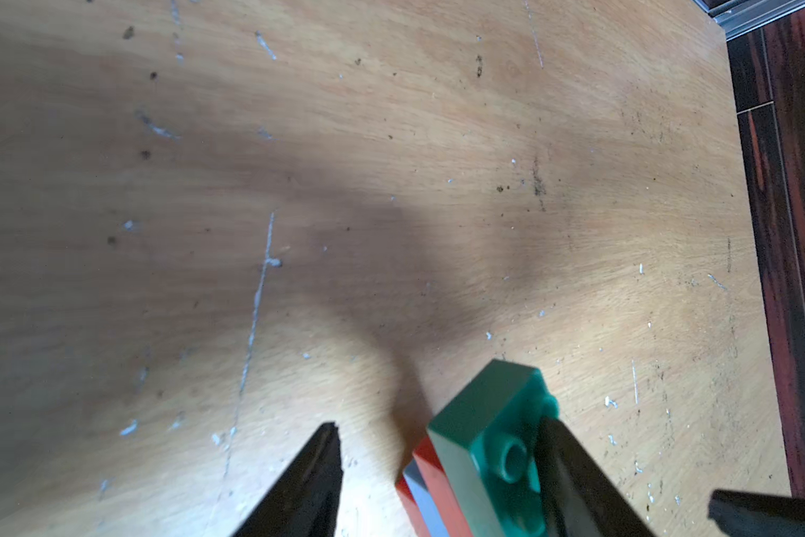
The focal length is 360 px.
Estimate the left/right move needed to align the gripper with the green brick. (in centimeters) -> 1.2 right
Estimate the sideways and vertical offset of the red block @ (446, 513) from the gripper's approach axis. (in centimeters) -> 0.5 right and 4.4 down
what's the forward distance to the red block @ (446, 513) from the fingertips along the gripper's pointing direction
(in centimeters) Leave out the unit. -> 0.5
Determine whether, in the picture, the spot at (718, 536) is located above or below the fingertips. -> below
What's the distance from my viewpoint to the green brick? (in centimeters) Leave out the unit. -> 8.6
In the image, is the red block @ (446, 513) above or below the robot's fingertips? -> below
